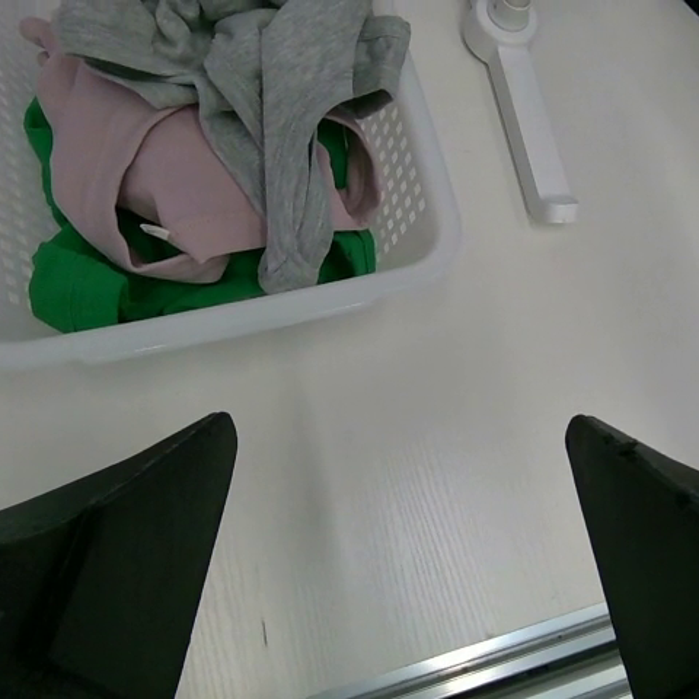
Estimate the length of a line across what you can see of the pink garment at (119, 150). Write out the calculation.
Physical size ≈ 8.9 cm
Edges: (54, 191), (190, 107)
Size in the image = sqrt((190 - 54)^2 + (191 - 107)^2) = 160 px
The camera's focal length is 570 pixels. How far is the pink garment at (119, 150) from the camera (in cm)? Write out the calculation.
Depth = focal length * physical size / size in the image = 570 * 8.9 / 160 = 31.7 cm
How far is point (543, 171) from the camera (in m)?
0.440
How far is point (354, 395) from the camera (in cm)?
38.7
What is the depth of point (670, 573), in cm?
9.4
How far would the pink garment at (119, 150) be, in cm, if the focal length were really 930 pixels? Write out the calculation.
Depth = focal length * physical size / size in the image = 930 * 8.9 / 160 = 51.7 cm
